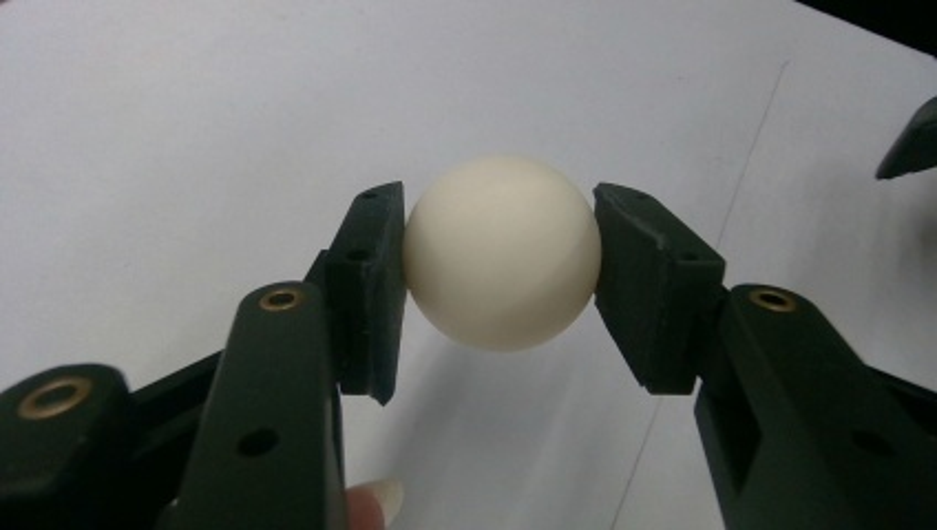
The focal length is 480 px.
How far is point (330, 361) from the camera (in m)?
0.066
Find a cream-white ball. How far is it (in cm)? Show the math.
Pixel: (502, 255)
Edge pixels: (502, 155), (502, 350)
Span in pixels = 350 - 155 = 195 px
Real span ≈ 4.4 cm
Distance = focal length * real span / span in pixels = 480 * 4.4 / 195 = 10.8 cm
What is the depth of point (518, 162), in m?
0.109
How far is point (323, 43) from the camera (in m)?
0.214
